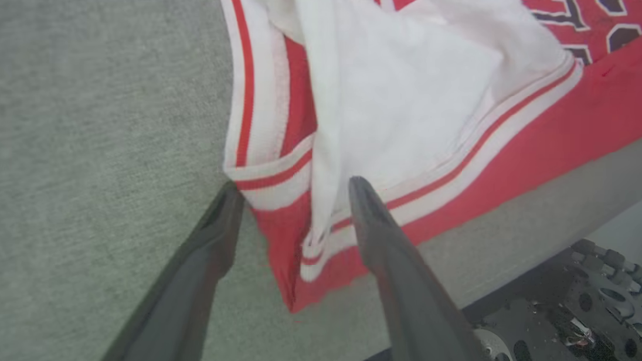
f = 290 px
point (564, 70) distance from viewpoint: 0.14 m
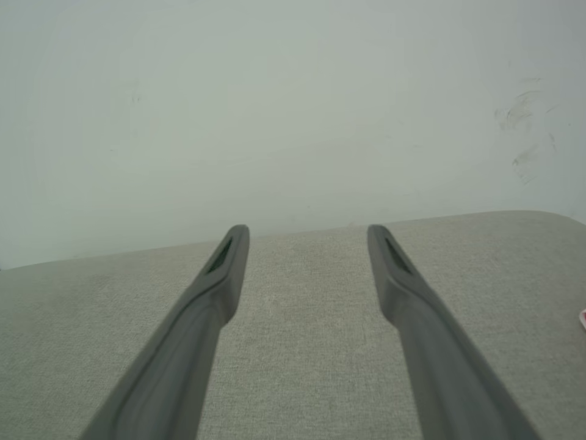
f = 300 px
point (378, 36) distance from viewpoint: 0.52 m
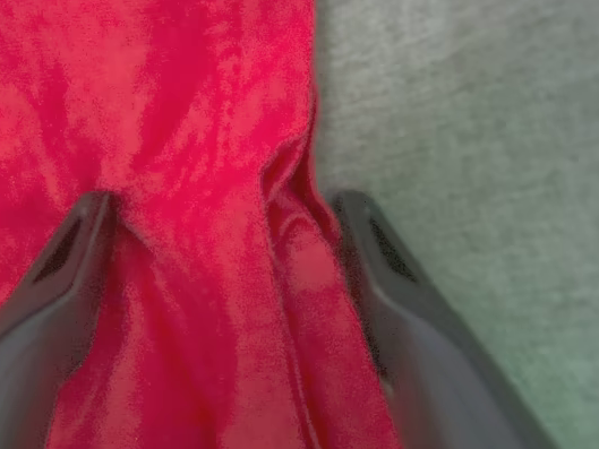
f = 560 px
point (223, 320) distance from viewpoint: 0.10 m
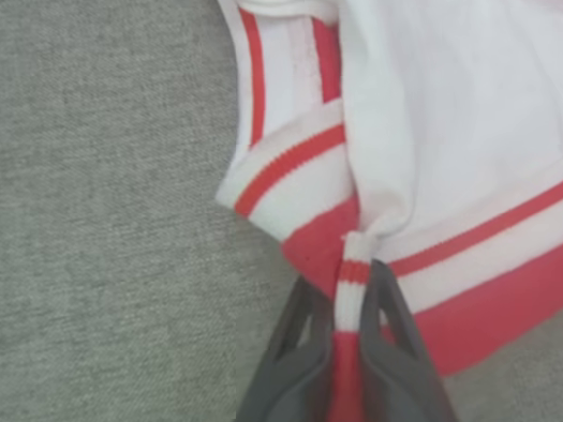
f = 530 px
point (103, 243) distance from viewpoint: 0.14 m
